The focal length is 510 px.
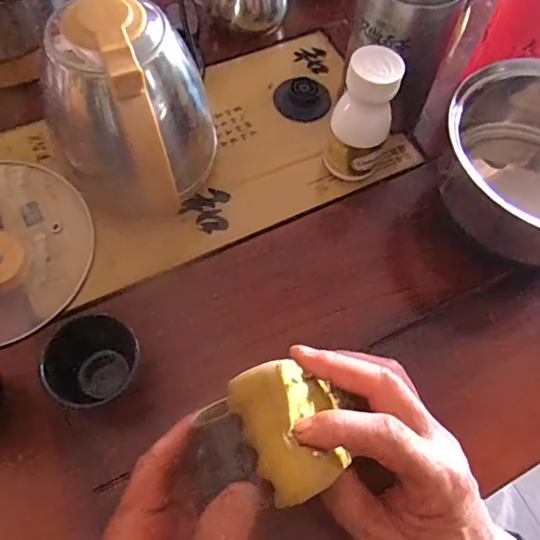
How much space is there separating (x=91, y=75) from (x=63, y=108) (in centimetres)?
4.1

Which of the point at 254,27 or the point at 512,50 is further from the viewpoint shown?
the point at 254,27

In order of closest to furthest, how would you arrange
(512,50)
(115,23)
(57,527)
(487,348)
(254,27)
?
1. (115,23)
2. (57,527)
3. (487,348)
4. (512,50)
5. (254,27)

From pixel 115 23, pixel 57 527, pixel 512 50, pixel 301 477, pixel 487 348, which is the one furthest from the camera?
pixel 512 50

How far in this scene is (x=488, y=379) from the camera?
1.306ft

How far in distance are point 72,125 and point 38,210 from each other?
0.095m

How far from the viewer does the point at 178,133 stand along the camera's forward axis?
0.403 meters

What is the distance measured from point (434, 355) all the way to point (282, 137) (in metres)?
0.236

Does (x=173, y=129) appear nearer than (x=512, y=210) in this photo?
No

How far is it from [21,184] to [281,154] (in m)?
0.234

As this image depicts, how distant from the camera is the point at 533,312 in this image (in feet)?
1.347

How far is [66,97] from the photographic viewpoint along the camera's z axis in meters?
0.362

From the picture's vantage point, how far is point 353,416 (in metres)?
0.255

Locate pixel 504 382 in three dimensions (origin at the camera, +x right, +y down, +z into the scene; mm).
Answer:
(181, 87, 394)

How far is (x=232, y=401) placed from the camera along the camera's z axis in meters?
0.264

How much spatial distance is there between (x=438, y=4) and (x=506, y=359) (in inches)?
10.90

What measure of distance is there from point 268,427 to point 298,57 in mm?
414

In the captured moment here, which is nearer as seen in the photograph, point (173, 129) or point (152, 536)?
point (152, 536)

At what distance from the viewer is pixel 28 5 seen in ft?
1.523

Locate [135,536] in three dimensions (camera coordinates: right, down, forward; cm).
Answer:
(-6.9, 13.6, 26.1)

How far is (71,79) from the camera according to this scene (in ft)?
1.156

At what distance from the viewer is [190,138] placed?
41.4cm

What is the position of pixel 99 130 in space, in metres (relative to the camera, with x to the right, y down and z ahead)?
(-0.125, -0.102, 0.375)
